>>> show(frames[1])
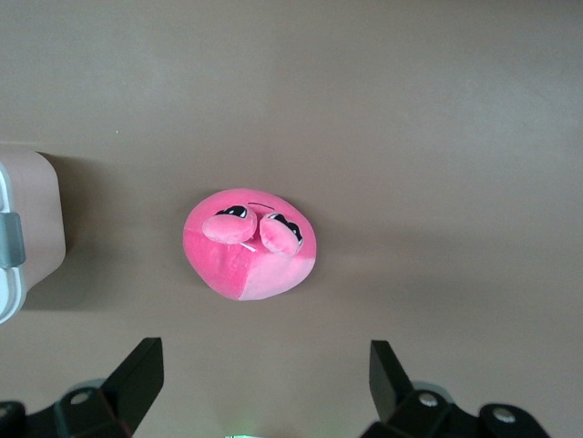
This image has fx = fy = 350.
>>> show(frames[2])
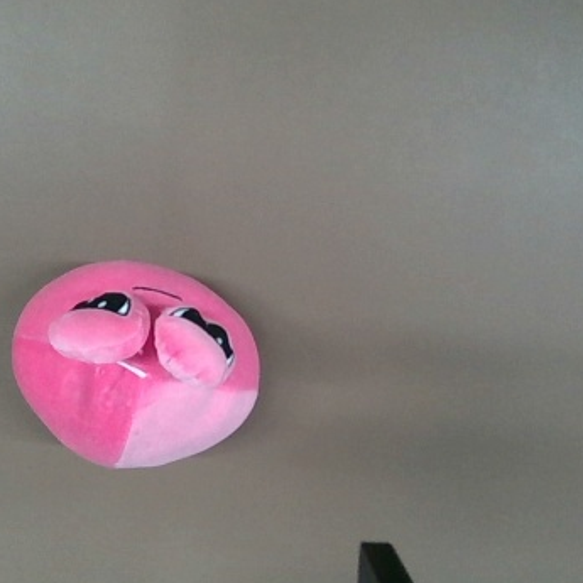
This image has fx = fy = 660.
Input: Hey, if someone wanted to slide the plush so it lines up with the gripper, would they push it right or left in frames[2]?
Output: Right
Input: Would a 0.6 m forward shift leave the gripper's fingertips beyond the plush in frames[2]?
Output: Yes
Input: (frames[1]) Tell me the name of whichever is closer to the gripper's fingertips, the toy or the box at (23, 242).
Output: The toy
